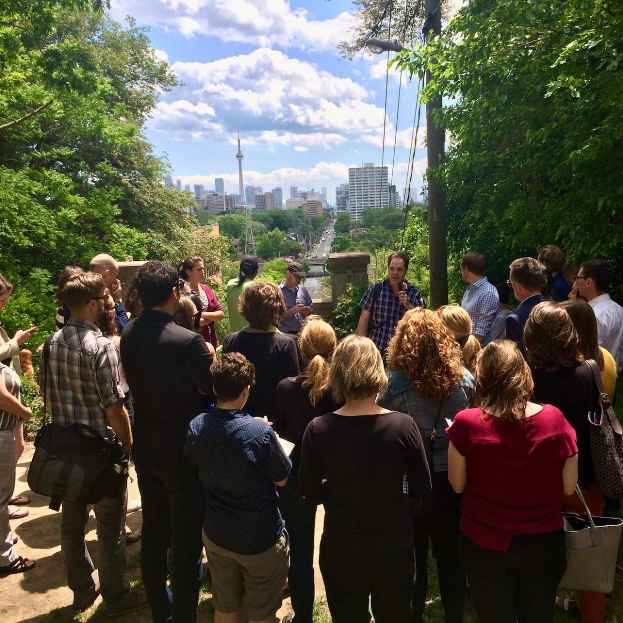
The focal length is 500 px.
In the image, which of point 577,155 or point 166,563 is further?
point 577,155

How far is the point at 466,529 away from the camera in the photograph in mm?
2143

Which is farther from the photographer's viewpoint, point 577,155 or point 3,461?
point 577,155

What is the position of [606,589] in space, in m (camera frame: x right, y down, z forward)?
(1.31, 1.23, 2.24)

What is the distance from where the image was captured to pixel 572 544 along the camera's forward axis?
220cm

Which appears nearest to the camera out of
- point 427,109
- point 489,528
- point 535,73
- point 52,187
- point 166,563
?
point 489,528

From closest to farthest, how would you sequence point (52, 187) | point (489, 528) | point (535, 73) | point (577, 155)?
point (489, 528), point (577, 155), point (535, 73), point (52, 187)

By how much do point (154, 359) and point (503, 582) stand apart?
1.89 m

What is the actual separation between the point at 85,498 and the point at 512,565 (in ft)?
6.98

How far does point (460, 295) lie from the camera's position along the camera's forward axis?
912cm

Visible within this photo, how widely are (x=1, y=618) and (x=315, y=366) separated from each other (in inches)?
93.7

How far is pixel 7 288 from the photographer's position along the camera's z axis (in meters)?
3.29

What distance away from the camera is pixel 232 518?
2248 millimetres

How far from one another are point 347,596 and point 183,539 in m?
0.96

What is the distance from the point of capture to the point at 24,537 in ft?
12.2

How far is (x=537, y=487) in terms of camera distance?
200 cm

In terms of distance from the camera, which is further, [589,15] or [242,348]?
[589,15]

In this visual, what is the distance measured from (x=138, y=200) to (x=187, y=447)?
19.9 m

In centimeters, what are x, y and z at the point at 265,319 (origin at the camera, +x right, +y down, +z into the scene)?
(-27, 5, 296)

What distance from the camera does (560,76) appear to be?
167 inches

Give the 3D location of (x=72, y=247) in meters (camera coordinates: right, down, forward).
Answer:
(-5.57, -1.50, 11.75)

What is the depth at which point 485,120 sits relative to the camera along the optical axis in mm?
5832

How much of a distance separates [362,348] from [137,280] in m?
1.35
